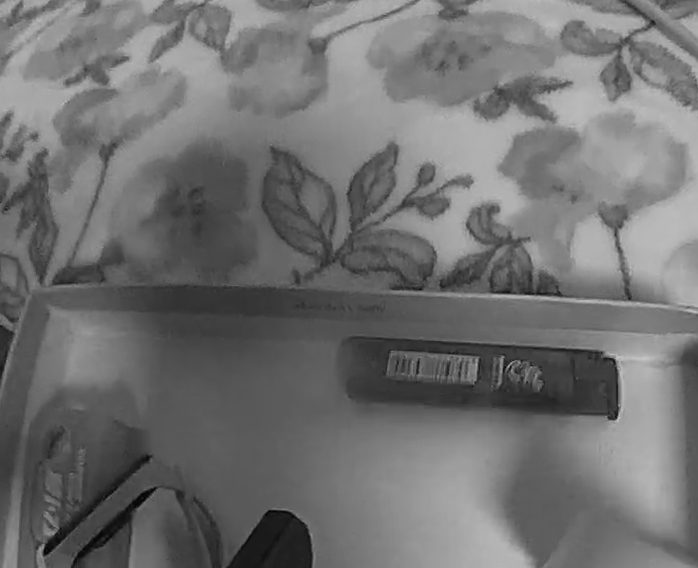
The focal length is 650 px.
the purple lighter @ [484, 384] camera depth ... 18.1 cm.
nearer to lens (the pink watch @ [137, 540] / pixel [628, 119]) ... The pink watch @ [137, 540].
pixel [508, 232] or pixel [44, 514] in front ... Pixel [44, 514].
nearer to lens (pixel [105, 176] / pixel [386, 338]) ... Pixel [386, 338].
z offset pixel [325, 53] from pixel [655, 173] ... 5.8 cm.
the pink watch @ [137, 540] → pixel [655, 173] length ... 22.0 cm.
